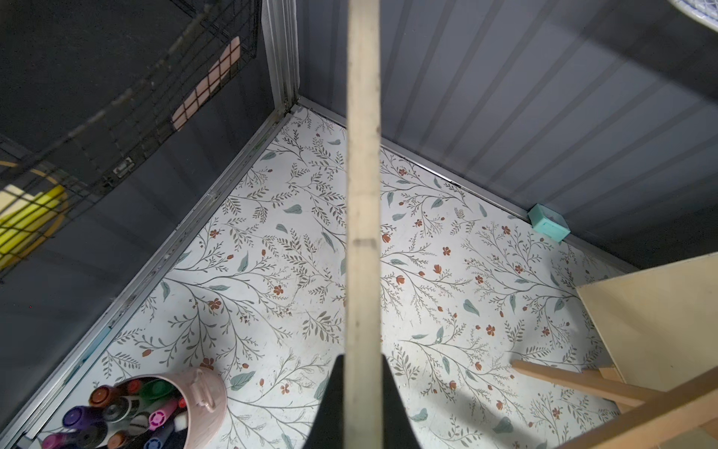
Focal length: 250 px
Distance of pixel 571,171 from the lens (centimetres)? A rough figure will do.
around 45 centimetres
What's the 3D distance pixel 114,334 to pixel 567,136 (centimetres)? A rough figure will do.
around 73 centimetres
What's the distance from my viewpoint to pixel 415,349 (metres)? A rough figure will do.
around 0.40 metres
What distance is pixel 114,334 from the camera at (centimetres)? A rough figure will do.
around 35 centimetres
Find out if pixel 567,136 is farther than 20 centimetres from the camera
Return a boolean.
true
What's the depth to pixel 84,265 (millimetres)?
around 327 millimetres
